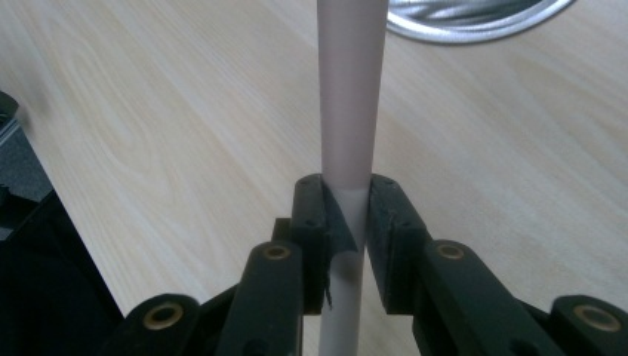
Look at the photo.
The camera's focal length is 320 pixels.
Tell me how far into the scene the handle at (350, 89) sits, measured from the camera. Measure in centimeters.
Answer: 7.2
How far back from the lens is pixel (532, 21)? Measure in centimeters.
Answer: 17.4
Which one's nearer, pixel (139, 294) or pixel (568, 132)?
Answer: pixel (568, 132)
Determine whether pixel (415, 123) is located at a distance greater than 7 cm from the camera. Write 1 for yes and 0 for no.
Answer: 1
How far into the scene is pixel (602, 46), counting from the camera? Measure in centimeters.
Answer: 16.5
